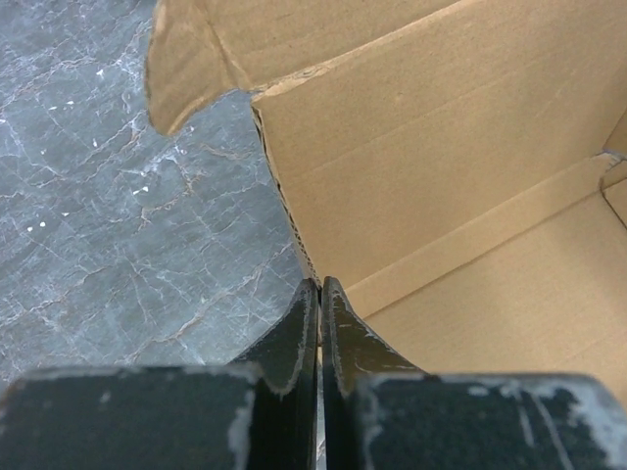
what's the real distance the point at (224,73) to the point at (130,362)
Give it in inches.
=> 7.3 in
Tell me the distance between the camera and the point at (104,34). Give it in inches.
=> 10.8 in
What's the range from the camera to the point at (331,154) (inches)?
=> 5.2 in
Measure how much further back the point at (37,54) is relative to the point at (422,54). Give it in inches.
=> 6.0 in
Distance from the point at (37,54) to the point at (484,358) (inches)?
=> 12.9 in
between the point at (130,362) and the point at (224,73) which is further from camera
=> The point at (130,362)
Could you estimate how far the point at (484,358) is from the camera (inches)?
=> 9.1 in
